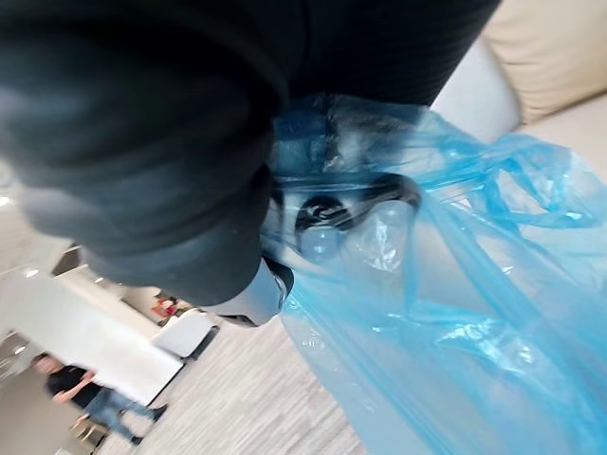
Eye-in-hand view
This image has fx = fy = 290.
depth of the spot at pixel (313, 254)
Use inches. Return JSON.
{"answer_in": 4.6}
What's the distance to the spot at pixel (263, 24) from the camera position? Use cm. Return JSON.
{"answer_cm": 4.3}
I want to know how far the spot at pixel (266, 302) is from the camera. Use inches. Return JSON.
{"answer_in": 4.1}
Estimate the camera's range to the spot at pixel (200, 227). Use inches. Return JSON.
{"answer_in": 2.3}
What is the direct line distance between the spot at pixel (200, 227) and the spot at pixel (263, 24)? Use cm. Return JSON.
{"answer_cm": 3.7}
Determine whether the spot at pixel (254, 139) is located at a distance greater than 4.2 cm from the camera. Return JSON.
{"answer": true}
